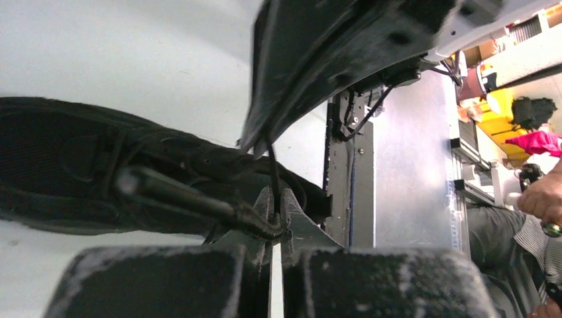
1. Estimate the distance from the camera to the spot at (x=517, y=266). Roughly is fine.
82 cm.
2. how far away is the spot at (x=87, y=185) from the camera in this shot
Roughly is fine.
18 cm.
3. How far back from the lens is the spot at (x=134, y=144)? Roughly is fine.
20 cm.
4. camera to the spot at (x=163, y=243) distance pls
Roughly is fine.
27 cm.
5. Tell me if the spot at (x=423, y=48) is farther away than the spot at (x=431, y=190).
No.
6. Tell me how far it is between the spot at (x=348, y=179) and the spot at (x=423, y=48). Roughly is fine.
39 cm.
